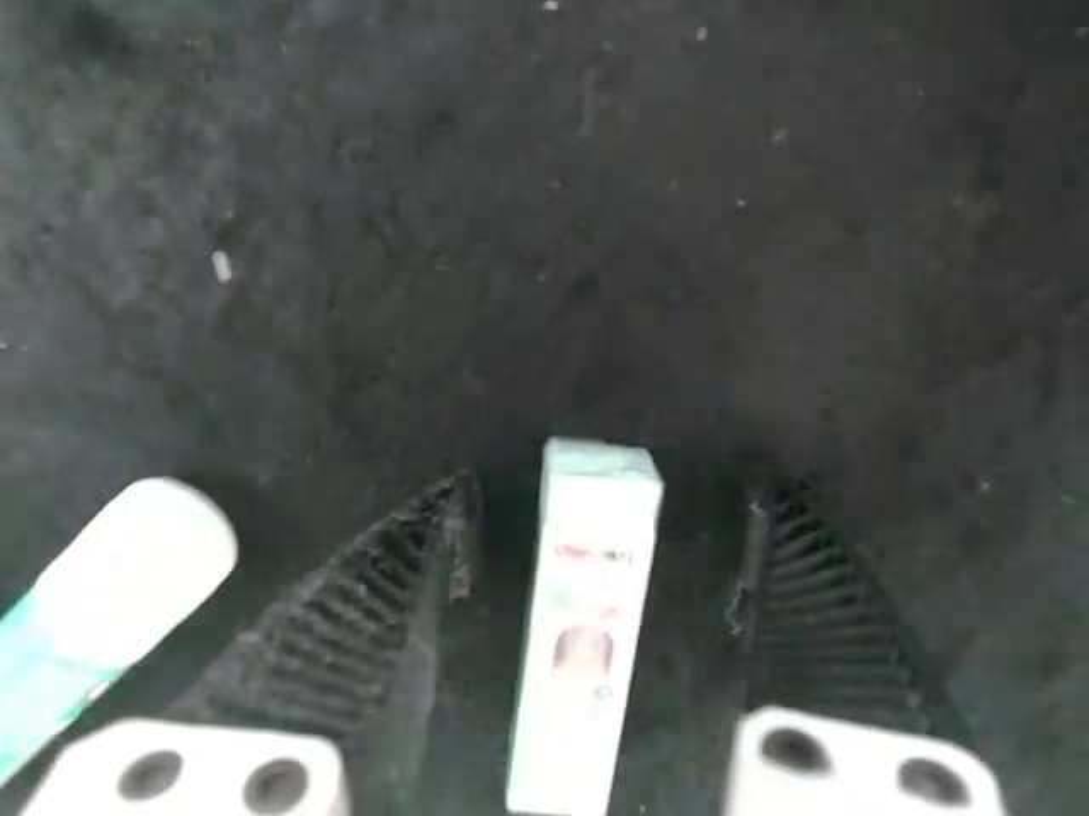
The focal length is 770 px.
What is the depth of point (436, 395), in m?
0.126
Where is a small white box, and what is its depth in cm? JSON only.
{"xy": [599, 488], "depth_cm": 11.7}
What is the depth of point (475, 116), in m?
0.112
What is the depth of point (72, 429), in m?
0.131
